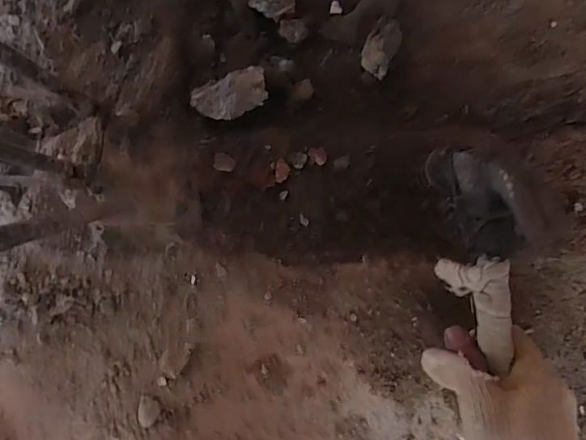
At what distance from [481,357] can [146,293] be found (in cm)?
29.2

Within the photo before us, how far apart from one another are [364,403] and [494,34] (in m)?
0.384

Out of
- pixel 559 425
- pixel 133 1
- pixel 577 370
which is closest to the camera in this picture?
pixel 559 425

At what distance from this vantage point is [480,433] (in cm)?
32.8

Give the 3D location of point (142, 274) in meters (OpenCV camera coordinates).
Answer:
(-0.139, 0.050, 0.426)

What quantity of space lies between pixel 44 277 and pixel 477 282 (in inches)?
14.82

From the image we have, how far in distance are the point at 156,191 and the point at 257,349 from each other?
0.168 meters

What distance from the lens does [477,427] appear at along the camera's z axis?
330mm

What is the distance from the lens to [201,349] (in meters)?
0.422

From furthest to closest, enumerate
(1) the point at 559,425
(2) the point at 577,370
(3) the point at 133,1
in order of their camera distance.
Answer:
(3) the point at 133,1, (2) the point at 577,370, (1) the point at 559,425

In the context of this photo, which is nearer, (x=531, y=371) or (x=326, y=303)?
(x=531, y=371)

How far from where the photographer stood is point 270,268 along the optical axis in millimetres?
425

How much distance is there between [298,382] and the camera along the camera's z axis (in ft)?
1.372

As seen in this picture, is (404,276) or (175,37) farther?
(175,37)

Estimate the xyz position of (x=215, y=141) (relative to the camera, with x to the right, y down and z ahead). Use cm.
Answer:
(-7.5, -7.6, 44.8)

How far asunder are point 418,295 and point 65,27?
1.427 ft

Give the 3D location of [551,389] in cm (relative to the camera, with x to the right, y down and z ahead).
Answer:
(18.5, 12.1, 33.1)

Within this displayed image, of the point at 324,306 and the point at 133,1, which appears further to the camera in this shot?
the point at 133,1

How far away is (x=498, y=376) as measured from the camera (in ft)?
1.134

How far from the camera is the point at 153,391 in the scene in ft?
1.390

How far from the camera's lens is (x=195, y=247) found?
0.420 m

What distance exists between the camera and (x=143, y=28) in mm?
466

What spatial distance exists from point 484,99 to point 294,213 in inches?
8.87
